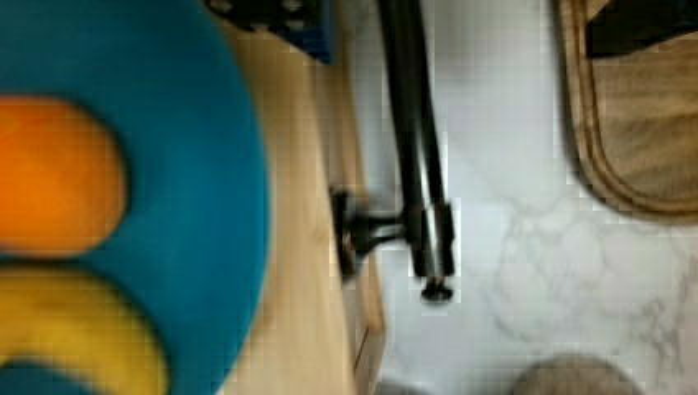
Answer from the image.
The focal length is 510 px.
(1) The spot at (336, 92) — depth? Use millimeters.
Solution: 309mm
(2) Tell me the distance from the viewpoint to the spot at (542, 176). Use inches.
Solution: 12.8in
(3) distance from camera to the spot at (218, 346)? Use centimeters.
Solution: 20.7cm
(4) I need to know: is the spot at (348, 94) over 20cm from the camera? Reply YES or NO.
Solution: YES
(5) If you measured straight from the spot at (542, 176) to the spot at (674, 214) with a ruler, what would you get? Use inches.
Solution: 3.0in
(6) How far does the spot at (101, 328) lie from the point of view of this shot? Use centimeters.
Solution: 20.2cm
